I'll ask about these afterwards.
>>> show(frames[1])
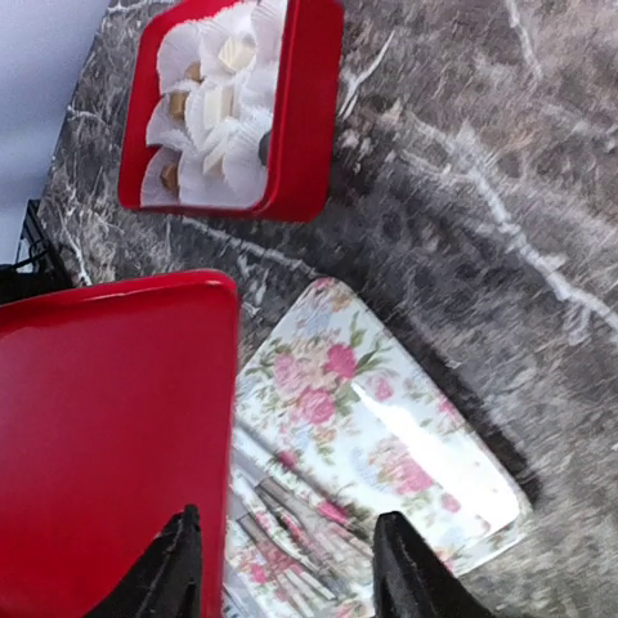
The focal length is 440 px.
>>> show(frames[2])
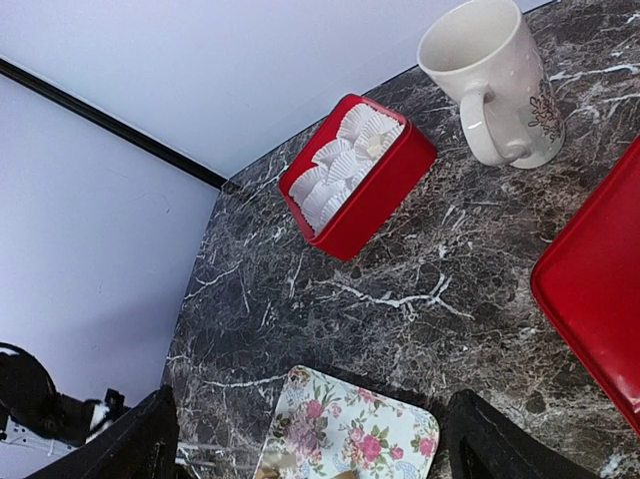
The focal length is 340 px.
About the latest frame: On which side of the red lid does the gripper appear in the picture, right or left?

left

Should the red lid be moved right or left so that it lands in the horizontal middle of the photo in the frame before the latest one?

right

